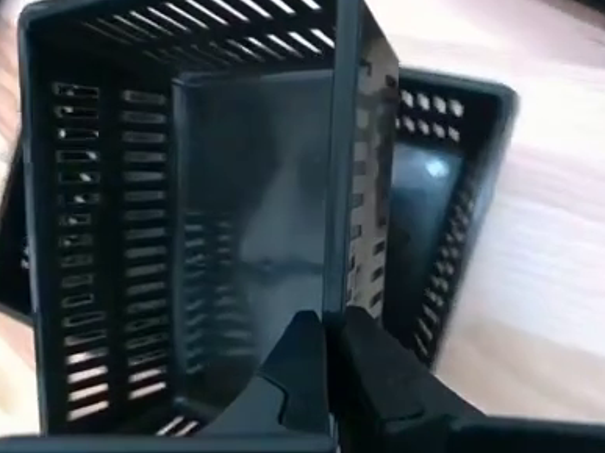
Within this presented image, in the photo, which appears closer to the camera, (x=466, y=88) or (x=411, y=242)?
(x=466, y=88)

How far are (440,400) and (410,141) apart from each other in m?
0.229

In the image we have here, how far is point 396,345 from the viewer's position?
0.280 ft

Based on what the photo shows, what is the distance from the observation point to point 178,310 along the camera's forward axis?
187 millimetres

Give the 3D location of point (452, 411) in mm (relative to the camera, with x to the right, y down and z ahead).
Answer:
(18, 23, 63)

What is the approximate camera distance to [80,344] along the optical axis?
161mm

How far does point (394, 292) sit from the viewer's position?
27.6 cm

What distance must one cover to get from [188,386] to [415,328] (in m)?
0.126

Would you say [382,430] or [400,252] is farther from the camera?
[400,252]

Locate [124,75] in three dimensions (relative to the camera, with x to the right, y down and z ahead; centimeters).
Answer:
(-6.0, -5.1, 16.7)

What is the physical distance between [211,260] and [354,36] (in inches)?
4.19

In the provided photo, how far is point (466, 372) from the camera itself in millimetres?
273

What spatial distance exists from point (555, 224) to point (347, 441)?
0.736 ft

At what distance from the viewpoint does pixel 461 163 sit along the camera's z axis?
0.887ft

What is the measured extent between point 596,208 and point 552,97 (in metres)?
0.062

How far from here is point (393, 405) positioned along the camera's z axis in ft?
0.214

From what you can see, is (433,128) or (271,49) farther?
(433,128)

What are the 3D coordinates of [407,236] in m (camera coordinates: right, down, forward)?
(0.056, 0.006, 0.278)

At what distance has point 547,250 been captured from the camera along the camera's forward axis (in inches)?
10.42

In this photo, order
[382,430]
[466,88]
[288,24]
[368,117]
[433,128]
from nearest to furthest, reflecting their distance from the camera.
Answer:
[382,430]
[368,117]
[288,24]
[466,88]
[433,128]

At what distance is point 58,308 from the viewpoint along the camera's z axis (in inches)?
6.08

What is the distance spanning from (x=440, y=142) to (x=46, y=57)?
19.6 cm

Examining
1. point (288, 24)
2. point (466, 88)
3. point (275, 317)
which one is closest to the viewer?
point (288, 24)
